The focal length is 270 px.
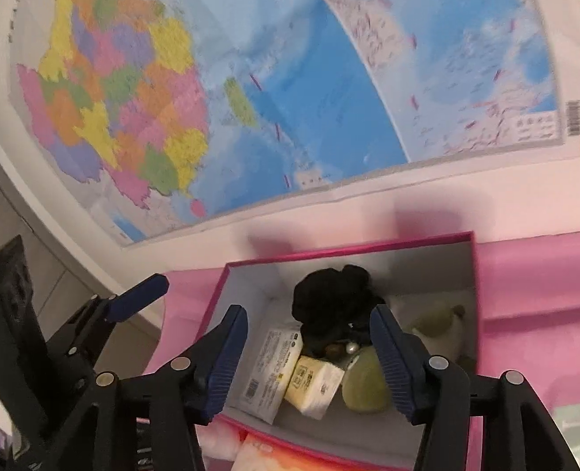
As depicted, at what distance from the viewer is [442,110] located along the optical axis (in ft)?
0.494

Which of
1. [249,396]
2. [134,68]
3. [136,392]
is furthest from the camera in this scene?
[249,396]

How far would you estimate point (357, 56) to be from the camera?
148 millimetres

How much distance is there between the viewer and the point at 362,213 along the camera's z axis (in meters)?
0.252

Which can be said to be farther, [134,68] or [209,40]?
[134,68]

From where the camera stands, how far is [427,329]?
0.597 feet

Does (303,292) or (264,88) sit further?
(303,292)

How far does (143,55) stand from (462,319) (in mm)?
387

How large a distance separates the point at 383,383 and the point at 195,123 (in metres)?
0.287

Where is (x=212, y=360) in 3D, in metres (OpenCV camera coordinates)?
(-0.025, 0.039, 0.078)

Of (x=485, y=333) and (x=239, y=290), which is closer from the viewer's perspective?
(x=485, y=333)

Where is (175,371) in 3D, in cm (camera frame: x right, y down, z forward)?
(-3.6, 4.2, 7.2)

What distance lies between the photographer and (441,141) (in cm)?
16.8

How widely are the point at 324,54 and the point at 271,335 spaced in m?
0.310

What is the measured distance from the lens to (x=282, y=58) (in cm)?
16.7

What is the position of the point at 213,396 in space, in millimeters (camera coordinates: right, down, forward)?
(-24, 48, 70)

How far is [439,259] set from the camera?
20.6 centimetres

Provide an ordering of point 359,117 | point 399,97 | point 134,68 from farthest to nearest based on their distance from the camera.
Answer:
point 134,68
point 359,117
point 399,97

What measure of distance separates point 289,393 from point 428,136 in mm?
261

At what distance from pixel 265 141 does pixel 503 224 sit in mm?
227

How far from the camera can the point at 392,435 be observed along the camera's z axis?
0.185m

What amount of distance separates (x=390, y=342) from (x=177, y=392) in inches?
2.79

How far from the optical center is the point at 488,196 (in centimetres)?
17.8
